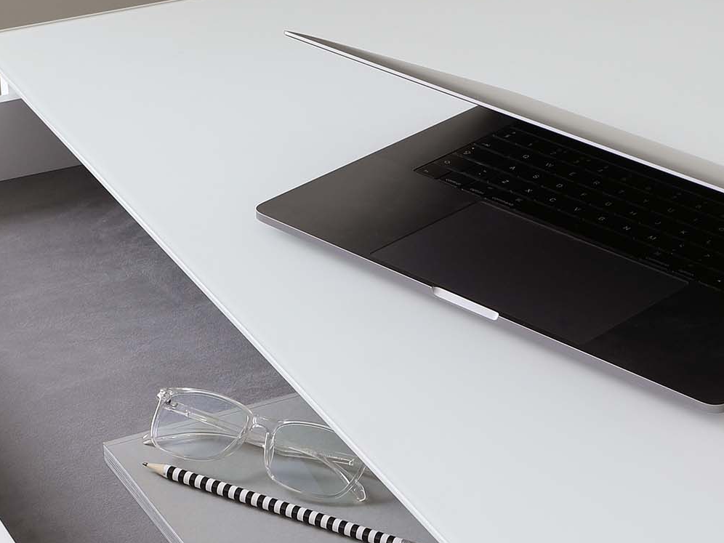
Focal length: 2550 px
Going straight from the laptop keyboard seen at (652, 214) to the striped pencil seen at (289, 509) covers 0.28 m.
